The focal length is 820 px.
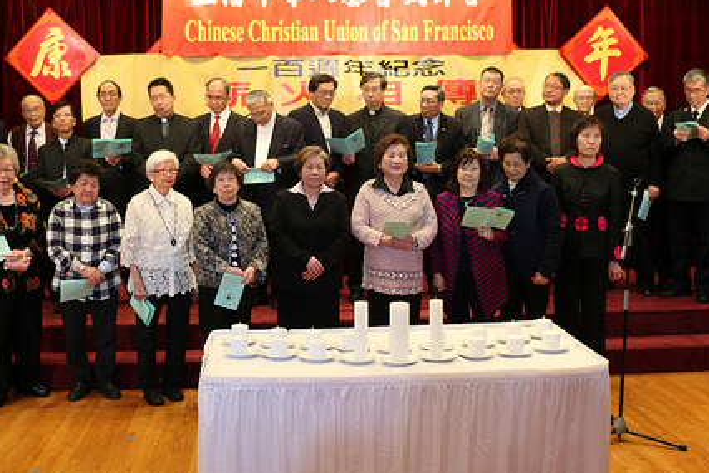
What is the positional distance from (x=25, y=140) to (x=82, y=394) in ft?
6.51

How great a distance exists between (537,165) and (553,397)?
298 centimetres

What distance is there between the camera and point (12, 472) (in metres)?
3.77

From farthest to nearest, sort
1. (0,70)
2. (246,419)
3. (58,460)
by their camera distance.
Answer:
(0,70) > (58,460) > (246,419)

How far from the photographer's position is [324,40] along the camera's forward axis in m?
6.71

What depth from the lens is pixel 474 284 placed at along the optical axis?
170 inches

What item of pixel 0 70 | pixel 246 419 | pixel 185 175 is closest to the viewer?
pixel 246 419

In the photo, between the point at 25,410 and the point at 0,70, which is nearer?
the point at 25,410

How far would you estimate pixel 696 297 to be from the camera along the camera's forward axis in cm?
606

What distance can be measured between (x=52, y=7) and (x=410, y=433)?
5434mm

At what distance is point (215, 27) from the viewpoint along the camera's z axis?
261 inches

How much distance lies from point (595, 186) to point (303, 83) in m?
2.95

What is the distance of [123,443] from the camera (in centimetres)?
412

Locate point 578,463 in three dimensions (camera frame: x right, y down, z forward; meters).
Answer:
(0.80, 0.82, 2.99)

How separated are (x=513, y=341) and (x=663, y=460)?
1.49 metres

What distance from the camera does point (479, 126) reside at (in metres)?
5.90

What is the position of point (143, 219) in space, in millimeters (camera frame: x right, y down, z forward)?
(-1126, -89, 4326)

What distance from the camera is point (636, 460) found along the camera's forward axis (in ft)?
13.1

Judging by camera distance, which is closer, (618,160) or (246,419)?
(246,419)

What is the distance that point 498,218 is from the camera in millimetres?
4031

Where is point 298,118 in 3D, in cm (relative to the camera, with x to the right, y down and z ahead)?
(-39, -80, 559)

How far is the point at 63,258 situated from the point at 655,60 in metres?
5.52

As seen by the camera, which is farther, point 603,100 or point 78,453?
point 603,100
